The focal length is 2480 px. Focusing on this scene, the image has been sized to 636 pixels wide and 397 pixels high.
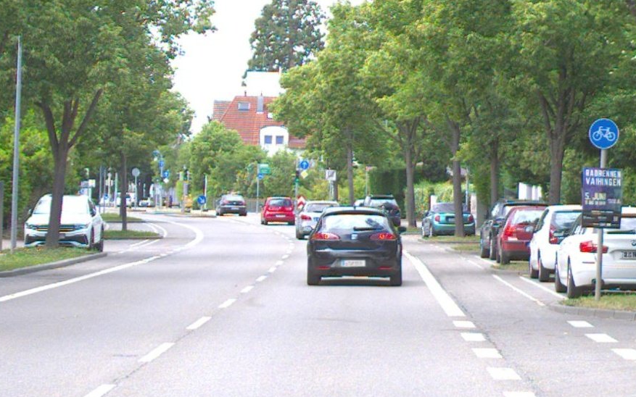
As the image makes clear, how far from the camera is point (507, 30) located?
53.0m

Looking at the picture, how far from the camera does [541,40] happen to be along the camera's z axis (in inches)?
2055

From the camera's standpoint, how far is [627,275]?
38.1 m

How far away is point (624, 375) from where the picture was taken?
22283mm

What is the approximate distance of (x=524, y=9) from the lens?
53.4m

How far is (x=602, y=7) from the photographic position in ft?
167

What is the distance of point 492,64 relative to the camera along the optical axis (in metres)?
53.1

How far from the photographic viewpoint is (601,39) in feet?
167
